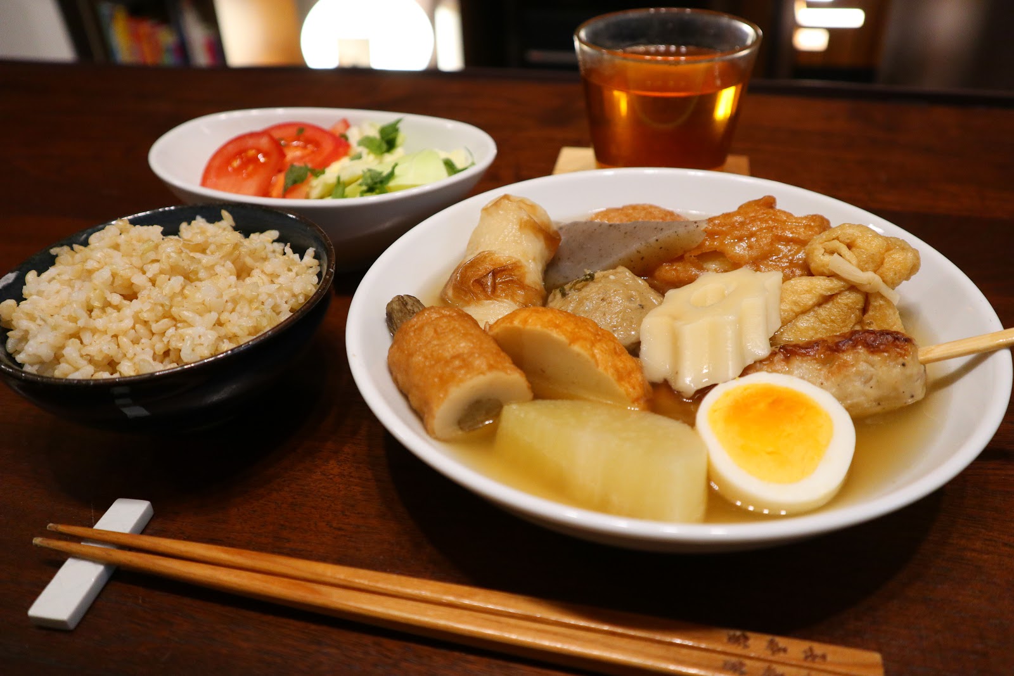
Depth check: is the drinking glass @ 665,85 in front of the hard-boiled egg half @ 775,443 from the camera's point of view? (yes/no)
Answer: no
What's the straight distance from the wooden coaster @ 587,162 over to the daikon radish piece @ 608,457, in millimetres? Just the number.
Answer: 242
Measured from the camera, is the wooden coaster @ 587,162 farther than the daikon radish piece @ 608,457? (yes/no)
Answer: yes
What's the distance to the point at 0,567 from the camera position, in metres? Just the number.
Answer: 0.25
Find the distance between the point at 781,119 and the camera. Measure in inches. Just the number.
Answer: 20
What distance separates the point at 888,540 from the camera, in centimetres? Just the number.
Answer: 25
